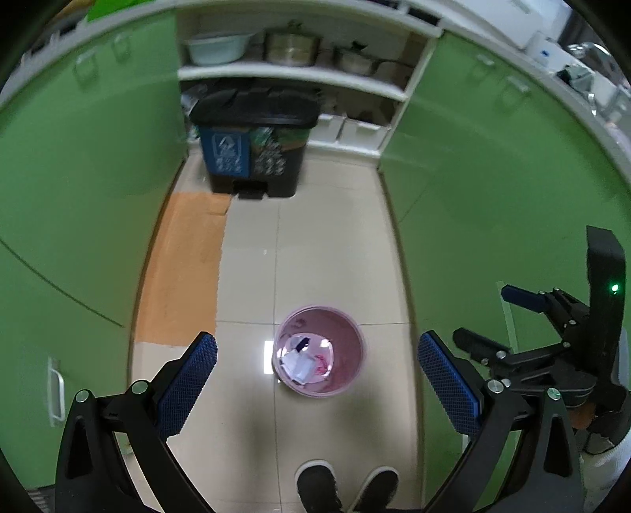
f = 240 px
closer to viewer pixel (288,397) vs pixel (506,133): Pixel (506,133)
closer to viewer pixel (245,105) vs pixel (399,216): Pixel (245,105)
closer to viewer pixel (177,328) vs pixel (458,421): Pixel (458,421)
